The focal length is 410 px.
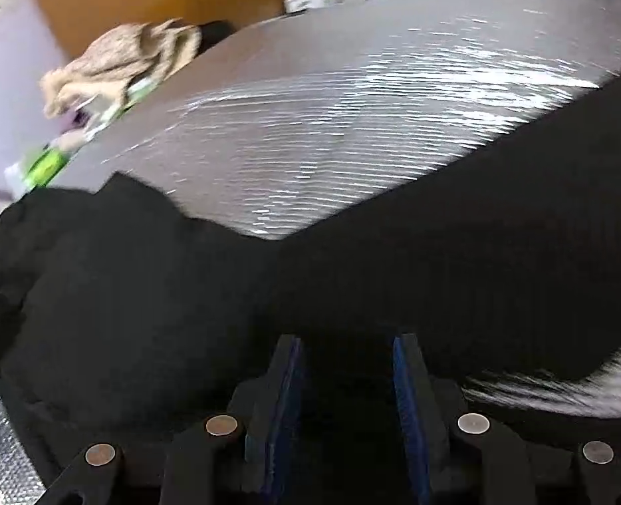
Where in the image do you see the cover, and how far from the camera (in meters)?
(355, 102), 0.325 meters

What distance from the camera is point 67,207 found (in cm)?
37.0

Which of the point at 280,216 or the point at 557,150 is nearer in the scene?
the point at 557,150

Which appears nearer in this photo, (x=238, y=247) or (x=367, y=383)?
(x=367, y=383)

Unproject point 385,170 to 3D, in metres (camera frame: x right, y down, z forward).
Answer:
(0.047, -0.051, 0.252)

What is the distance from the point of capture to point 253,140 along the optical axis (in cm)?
34.1

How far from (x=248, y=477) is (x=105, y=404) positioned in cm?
16.3

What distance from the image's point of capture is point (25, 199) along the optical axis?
42.9 cm

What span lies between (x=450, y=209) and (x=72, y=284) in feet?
0.878

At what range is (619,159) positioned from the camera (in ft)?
0.594

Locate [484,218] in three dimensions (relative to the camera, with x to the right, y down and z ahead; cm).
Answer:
(8.3, -1.6, 18.5)

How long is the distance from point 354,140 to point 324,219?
3.12 inches

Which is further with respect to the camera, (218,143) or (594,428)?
(218,143)

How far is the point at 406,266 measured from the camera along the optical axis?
18.1 cm

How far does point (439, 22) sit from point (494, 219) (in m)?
0.334

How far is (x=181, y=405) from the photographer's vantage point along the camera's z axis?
0.572ft

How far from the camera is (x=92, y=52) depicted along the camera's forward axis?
0.926 metres

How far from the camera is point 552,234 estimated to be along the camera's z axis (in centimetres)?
16.7
